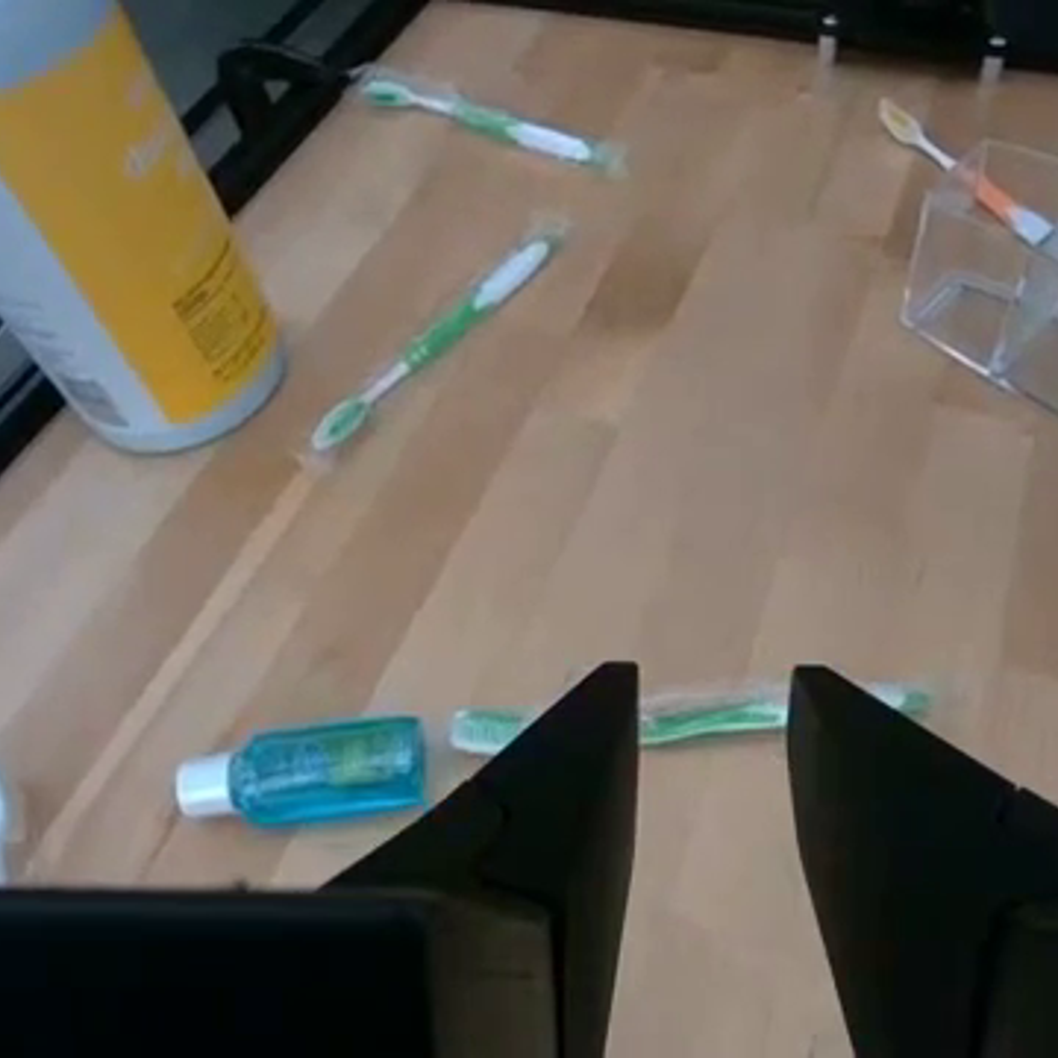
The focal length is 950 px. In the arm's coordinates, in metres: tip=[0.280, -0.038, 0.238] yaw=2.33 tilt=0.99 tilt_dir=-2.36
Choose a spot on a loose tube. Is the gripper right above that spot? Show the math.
Loose tube: pixel (307, 771)
Where the gripper would land: (674, 1056)
Gap right in the picture ≈ -0.134 m
Gap up in the picture ≈ 0.091 m
Picture right, in the arm's axes = (cos(yaw), sin(yaw)) = (cos(2.33), sin(2.33)) = (-0.688, 0.725)
Picture up, in the arm's axes = (-sin(yaw), cos(yaw)) = (-0.725, -0.688)
Move = gap right * picture right + gap up * picture up = -0.134 * (-0.688, 0.725) + 0.091 * (-0.725, -0.688) = (0.026, -0.160) m
Target = tip + move = (0.280, -0.038) + (0.026, -0.160) = (0.306, -0.198) m
Distance to move = sqrt(0.026^2 + (-0.160)^2) = 0.162 m
Lined up (within 0.02 m)? 0.162 >= 0.02, so no
